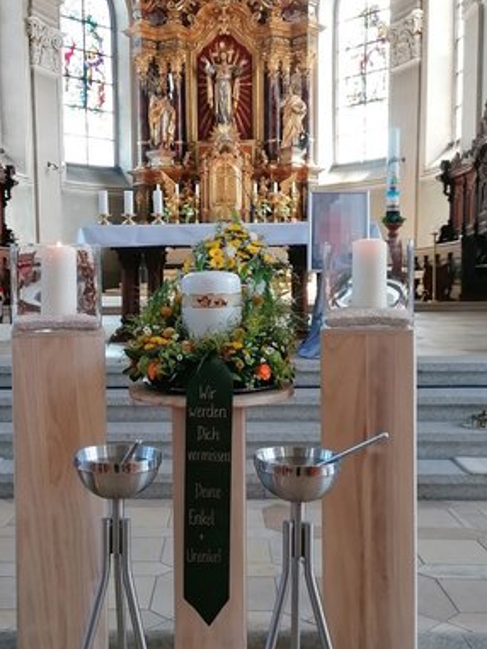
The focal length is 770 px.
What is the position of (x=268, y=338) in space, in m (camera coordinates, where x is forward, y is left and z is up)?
(2.23, -0.07, -0.04)

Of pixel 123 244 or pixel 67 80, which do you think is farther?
pixel 67 80

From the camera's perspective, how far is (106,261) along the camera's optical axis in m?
16.3

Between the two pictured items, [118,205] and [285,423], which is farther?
[118,205]

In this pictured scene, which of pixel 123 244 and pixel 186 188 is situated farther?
pixel 186 188

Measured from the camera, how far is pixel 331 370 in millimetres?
2247

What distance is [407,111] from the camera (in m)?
16.0

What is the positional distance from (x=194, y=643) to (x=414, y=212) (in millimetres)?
14362

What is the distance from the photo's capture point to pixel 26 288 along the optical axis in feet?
7.55

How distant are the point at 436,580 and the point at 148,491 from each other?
1691 mm

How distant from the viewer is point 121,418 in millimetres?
4907

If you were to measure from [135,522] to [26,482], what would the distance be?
1.67 metres

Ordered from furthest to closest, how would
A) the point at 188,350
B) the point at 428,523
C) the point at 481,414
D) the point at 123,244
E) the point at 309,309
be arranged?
the point at 309,309 → the point at 123,244 → the point at 481,414 → the point at 428,523 → the point at 188,350

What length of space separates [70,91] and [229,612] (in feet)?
53.5

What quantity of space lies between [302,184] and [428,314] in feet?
19.5

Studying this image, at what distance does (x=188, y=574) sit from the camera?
223 centimetres

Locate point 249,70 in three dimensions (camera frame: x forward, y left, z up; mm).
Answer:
(16665, -121, 5473)

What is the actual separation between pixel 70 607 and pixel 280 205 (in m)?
13.4

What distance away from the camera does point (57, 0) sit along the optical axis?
16.0 m

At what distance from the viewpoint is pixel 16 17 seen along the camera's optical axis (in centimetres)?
1513

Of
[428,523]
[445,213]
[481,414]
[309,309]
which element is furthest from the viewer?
[445,213]

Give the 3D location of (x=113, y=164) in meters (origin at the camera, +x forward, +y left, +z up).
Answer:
(17.70, 3.02, 3.70)

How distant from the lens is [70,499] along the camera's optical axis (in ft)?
7.41
